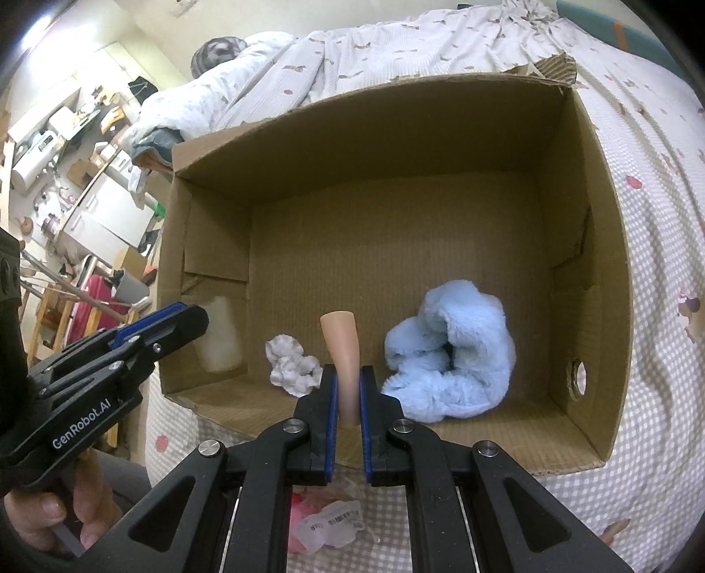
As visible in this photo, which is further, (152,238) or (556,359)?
(152,238)

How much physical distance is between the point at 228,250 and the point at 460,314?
0.689ft

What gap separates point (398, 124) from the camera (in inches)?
5.26

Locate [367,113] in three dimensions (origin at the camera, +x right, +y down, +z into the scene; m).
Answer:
(0.009, -0.109, 0.126)

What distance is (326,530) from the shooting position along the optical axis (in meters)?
0.140

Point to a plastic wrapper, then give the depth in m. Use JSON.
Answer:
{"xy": [328, 525], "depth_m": 0.143}

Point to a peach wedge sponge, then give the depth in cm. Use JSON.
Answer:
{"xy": [342, 348], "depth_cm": 11.5}

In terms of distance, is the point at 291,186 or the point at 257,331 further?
the point at 257,331

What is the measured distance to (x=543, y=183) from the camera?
0.480 feet

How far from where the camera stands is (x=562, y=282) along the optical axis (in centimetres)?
13.9

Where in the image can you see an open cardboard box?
(613, 247)

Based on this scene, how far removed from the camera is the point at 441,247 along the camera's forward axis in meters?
0.190

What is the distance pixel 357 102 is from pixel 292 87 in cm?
60.5

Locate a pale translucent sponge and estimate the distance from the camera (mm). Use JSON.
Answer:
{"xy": [218, 340], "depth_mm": 224}

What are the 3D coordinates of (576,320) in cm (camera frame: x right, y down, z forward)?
(13.2, 0.9, 11.7)

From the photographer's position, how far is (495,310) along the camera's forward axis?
12.7 centimetres

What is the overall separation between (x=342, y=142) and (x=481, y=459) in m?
0.183

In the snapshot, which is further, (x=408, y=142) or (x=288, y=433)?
(x=408, y=142)

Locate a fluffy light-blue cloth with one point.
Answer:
(450, 353)

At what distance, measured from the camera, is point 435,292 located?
0.157 metres

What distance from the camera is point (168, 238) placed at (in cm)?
17.4

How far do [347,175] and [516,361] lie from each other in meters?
0.189
